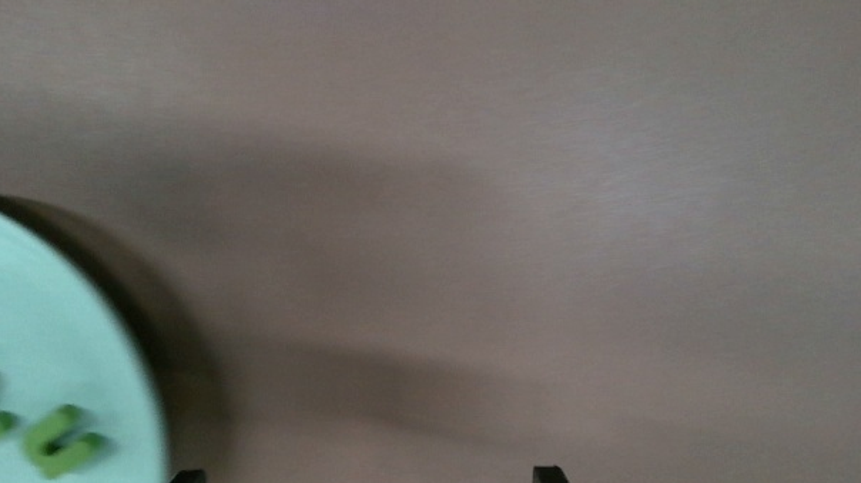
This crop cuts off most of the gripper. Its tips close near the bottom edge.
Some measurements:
[request] find the forward offset of the small green letter at pixel (57,459) from the fingertips along the tool axis
(in cm) Format: JSON
[reply] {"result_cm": 5.2}
[request] How far to the left or right of where the gripper is pointing is the small green letter at pixel (57,459)? (in cm) Format: JSON Count left as positive.
[reply] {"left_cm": 12.7}
